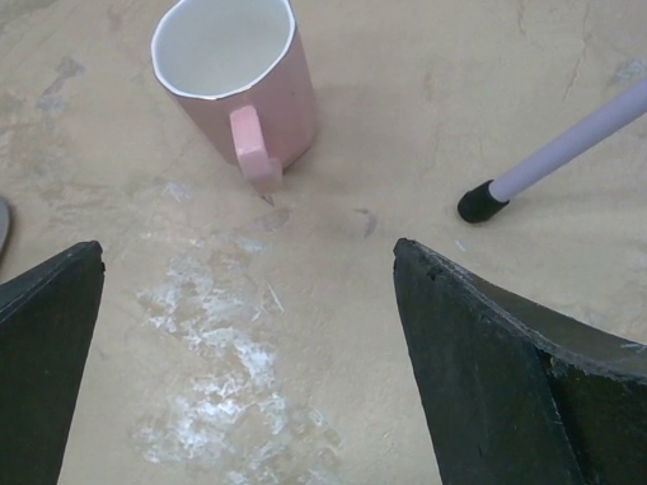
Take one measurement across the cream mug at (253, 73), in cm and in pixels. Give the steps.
Actual size ~ 7.3 cm
Edge pixels: (194, 123), (298, 36)
Size in pixels = sqrt((298 - 194)**2 + (123 - 36)**2) = 136 px
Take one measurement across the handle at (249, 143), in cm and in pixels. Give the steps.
Actual size ~ 4.6 cm
Edge pixels: (235, 111), (272, 191)
Size in pixels = sqrt((272 - 235)**2 + (191 - 111)**2) = 88 px
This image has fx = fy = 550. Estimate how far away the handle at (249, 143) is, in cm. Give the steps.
Depth = focal length * actual size / size in pixels = 550 * 4.6 / 88 = 28.8 cm
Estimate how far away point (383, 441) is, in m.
0.290
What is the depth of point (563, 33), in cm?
36.8
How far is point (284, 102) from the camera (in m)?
0.301
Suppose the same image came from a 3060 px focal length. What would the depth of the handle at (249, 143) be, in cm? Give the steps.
Depth = focal length * actual size / size in pixels = 3060 * 4.6 / 88 = 160.0 cm
